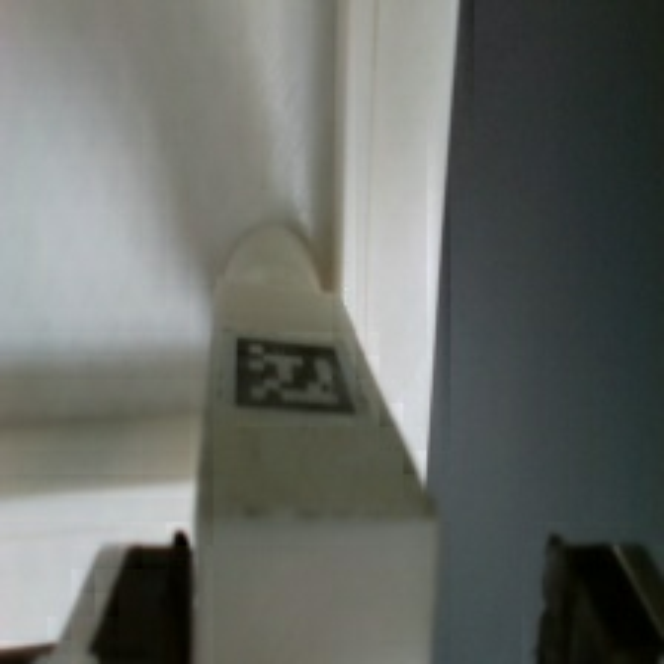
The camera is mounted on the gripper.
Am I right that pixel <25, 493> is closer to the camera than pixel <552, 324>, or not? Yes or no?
Yes

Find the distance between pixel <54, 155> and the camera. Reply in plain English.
Looks like 13.3 centimeters.

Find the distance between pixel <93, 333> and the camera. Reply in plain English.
It's roughly 14.5 centimeters from the lens.

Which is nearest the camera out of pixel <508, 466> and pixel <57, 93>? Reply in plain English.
That would be pixel <57, 93>.

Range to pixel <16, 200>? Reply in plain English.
13.4 centimeters from the camera.

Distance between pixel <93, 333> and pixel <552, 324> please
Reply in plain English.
It's about 15.7 centimeters.

